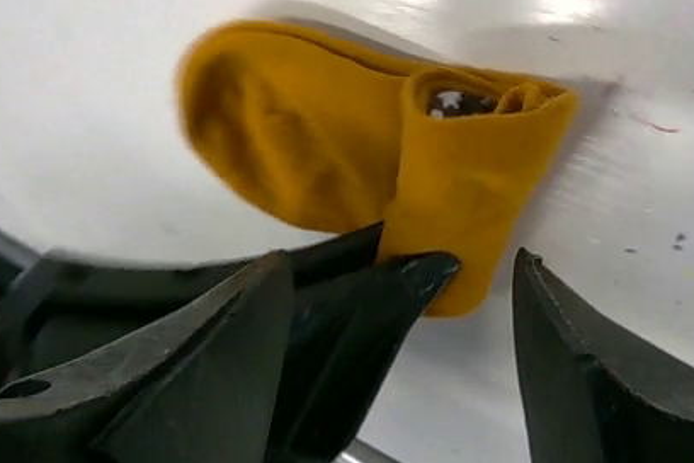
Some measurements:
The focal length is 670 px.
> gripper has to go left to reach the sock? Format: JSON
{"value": true}
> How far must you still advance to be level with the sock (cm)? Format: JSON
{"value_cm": 9.1}
